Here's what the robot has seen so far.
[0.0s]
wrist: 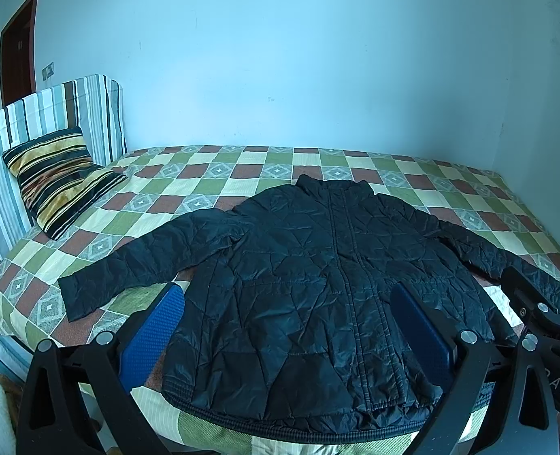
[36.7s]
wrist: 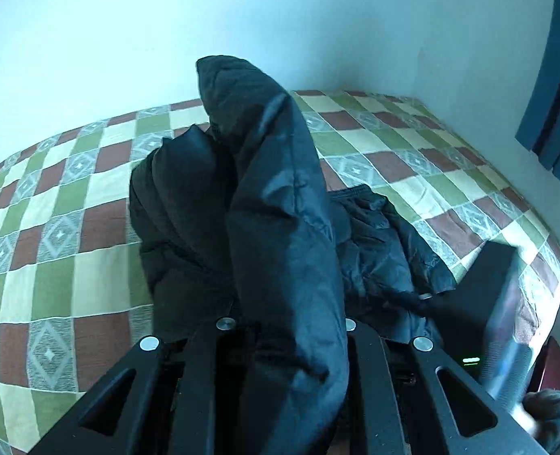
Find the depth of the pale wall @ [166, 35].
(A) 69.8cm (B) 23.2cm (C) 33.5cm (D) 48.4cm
D
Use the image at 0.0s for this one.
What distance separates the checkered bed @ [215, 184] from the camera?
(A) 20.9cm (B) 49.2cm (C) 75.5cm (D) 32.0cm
C
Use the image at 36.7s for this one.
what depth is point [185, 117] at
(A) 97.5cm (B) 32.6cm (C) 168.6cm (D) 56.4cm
D
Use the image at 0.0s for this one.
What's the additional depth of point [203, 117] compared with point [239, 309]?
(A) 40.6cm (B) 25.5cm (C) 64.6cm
C
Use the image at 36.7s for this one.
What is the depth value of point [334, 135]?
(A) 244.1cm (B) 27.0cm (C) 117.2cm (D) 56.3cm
D
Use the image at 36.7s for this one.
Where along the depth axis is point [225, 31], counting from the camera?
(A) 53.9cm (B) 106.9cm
A
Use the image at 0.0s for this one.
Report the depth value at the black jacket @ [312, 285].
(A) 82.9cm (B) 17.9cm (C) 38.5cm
C
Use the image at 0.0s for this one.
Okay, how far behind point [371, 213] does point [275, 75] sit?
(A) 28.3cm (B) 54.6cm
A
